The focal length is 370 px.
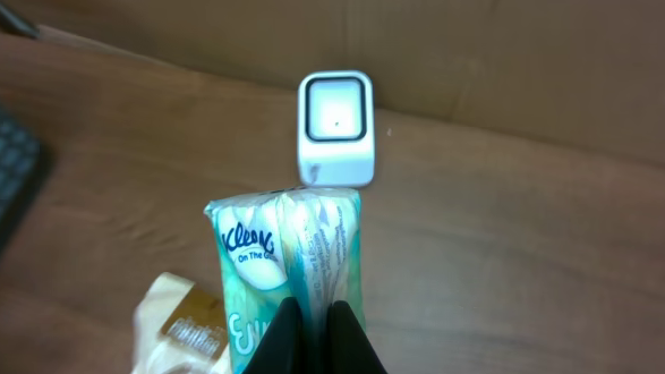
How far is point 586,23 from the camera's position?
0.327 meters

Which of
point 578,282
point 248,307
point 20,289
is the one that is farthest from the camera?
point 20,289

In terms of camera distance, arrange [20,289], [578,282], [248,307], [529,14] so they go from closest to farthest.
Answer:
[248,307]
[529,14]
[578,282]
[20,289]

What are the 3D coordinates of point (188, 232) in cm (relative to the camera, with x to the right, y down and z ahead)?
(-18.4, 5.9, 46.6)

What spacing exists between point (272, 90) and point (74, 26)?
13.87 inches

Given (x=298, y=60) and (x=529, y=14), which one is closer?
(x=529, y=14)

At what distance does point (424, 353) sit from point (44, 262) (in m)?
0.478

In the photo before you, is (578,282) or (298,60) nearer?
(578,282)

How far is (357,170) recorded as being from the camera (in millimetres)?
444

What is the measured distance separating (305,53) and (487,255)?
0.335 m

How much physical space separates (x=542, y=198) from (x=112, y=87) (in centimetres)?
64.2

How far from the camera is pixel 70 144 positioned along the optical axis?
533 mm

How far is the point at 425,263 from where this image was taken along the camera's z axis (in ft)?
1.416

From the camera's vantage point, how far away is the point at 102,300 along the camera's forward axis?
43.7cm

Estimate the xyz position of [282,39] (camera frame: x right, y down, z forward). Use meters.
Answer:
(-0.063, -0.188, 0.463)

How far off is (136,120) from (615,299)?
0.658 metres

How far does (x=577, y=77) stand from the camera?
382 millimetres

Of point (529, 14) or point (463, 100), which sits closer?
point (529, 14)

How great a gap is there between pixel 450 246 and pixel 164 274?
0.340m

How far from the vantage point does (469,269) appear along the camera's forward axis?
426 mm

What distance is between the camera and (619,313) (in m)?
0.397

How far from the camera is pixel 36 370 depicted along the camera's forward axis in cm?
40.9

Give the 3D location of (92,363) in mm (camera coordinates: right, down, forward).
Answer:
(-272, 199, 409)
